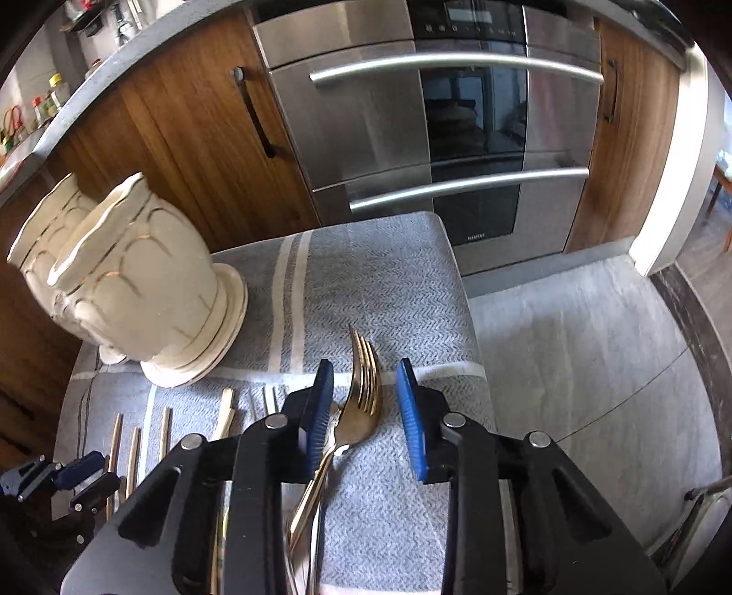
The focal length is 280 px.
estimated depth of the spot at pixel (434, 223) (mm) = 207
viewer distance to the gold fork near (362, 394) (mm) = 130
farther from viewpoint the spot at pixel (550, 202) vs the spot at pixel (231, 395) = spot at pixel (550, 202)
